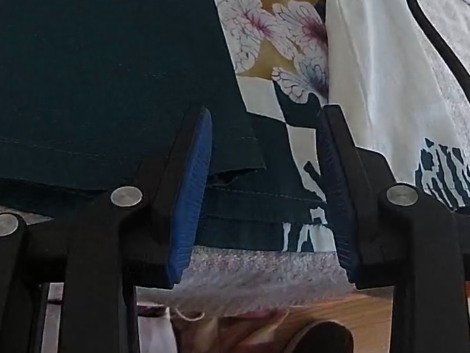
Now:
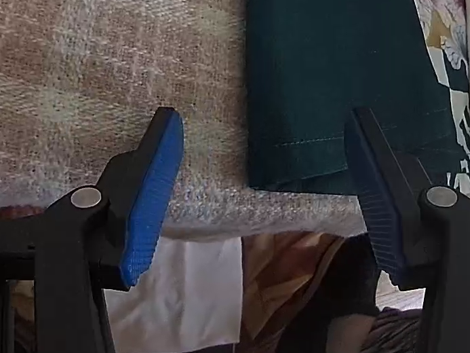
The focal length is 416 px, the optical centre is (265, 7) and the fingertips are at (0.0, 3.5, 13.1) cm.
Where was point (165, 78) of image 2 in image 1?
out of view
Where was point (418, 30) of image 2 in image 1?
[223, 55]
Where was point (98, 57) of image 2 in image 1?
out of view
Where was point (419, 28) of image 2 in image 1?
[226, 53]
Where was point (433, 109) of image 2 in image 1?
[233, 137]
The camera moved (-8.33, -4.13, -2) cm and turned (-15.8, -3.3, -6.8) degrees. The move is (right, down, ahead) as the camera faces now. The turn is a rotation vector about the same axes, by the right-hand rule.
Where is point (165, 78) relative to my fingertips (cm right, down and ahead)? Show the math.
Same point in image 1: out of view, so can't triangulate
Estimated depth ≈ 12.5 cm
Right of the camera = (x − centre x) × depth / focal length = (165 − 265) × 12.5 / 416 = -3.0 cm
Down from the camera = (y − centre y) × depth / focal length = (78 − 7) × 12.5 / 416 = 2.1 cm
Offset = (right, down, depth) − fingertips = (-3.0, 2.1, 12.5) − (0.0, 3.5, 13.1) = (-3.0, -1.4, -0.6) cm
Would closing now pinch that exact spot? maybe
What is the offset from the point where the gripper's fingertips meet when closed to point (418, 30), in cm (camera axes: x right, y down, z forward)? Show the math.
Same point in image 1: (223, 55)
Lens distortion: small
Without the rotation = (223, 55) rotated by (15.8, 3.3, 6.8) degrees = (248, -64)
Parallax in x = 248 − 418 = -170 px
Pixels from centre = 248 − 265 = -17 px
Depth = (focal length × move right − pixels from centre × move ahead) / parallax = (416 × (-8.33) − (-17) × (-2)) / (-170) = (-3465.28 − 34) / (-170) = -3499.28 / (-170) = 20.6 cm
Right of the camera ≈ 8.0 cm
Down from the camera ≈ 1.2 cm
Offset = (right, down, depth) − fingertips = (8.0, 1.2, 20.6) − (0.0, 3.5, 13.1) = (8.0, -2.3, 7.5) cm
Would closing now pinch that exact spot? no
